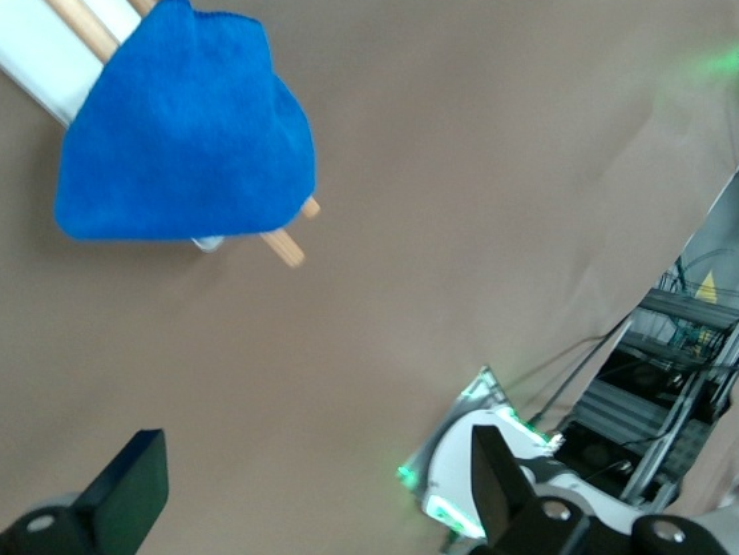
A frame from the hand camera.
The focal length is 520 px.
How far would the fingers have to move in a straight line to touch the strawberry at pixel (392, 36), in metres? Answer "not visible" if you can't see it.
not visible

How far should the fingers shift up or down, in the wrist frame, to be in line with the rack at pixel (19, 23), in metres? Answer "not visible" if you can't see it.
up 0.193 meters

